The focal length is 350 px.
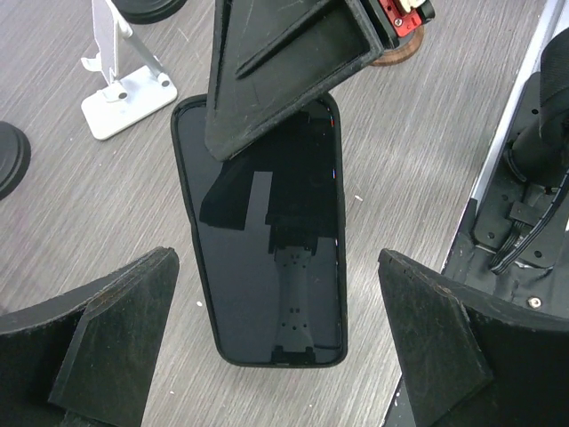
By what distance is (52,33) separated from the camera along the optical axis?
474 mm

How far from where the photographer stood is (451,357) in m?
0.088

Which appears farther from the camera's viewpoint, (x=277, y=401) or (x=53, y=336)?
(x=277, y=401)

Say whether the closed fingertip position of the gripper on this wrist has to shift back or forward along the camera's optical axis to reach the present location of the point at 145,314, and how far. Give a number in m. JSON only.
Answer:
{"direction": "back", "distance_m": 0.034}

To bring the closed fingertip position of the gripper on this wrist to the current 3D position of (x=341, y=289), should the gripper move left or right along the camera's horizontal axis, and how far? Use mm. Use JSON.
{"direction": "right", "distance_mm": 32}

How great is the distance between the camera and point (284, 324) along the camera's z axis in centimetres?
18.5

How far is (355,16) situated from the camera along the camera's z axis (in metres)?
0.109

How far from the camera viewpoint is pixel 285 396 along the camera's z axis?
0.298 meters

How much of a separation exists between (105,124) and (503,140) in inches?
17.05

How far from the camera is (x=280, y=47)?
125 mm

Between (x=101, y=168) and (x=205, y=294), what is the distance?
28.5 centimetres

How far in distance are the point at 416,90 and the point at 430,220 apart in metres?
0.148

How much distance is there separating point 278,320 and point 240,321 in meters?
0.020

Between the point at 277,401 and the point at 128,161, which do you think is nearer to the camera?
the point at 277,401

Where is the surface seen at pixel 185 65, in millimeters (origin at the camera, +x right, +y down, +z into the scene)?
(-123, -185, 427)

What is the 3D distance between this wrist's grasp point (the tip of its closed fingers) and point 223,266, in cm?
4.0

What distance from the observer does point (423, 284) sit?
4.12 inches

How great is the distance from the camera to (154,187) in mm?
378

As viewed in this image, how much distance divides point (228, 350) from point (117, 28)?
29.4cm

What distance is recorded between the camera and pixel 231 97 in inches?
5.45

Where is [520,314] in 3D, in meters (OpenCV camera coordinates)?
(0.053, 0.022, 0.078)

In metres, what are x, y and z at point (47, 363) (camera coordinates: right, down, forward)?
(-0.046, 0.029, 0.067)

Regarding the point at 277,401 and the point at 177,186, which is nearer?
the point at 277,401

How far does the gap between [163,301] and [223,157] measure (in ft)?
0.207

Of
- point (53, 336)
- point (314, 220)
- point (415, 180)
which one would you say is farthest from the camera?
point (415, 180)

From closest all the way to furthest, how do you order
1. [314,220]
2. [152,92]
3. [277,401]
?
[314,220] < [277,401] < [152,92]

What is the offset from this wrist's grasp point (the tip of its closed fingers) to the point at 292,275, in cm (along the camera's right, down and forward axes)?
(0.7, 1.2, 2.6)
